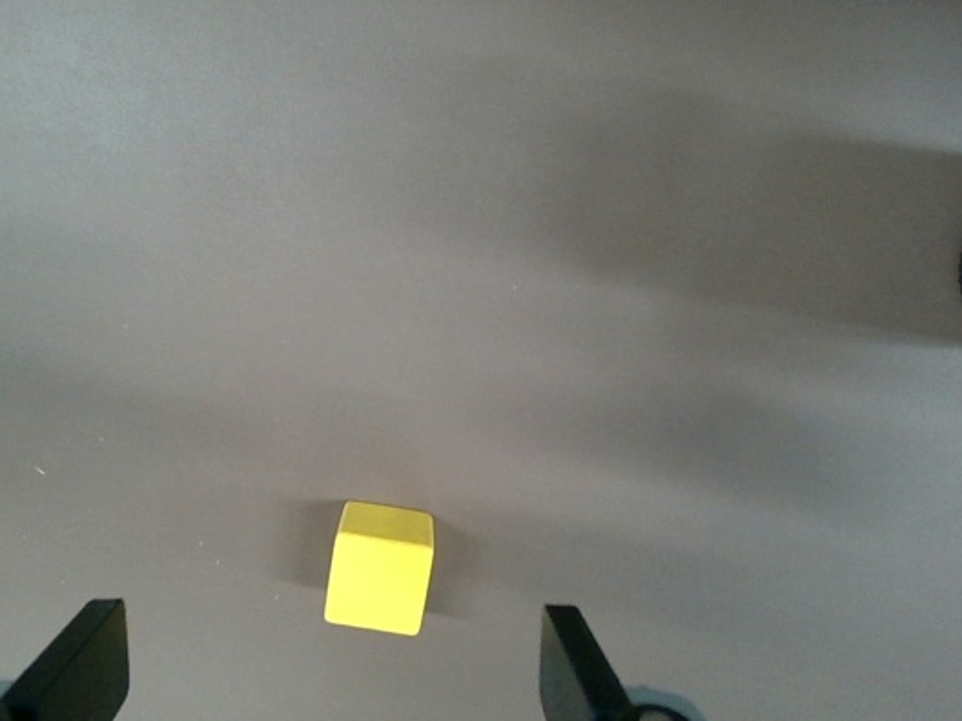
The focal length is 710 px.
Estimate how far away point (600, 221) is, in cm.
36.5
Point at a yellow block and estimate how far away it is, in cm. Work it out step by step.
Pixel: (385, 545)
Edges: (371, 629), (390, 507)
Apparent span = sqrt((390 - 371)^2 + (629 - 507)^2) = 123 px
True span ≈ 6.5 cm
Distance = focal length * true span / apparent span = 710 * 6.5 / 123 = 37.5 cm
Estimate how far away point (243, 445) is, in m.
0.40
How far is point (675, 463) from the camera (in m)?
0.39
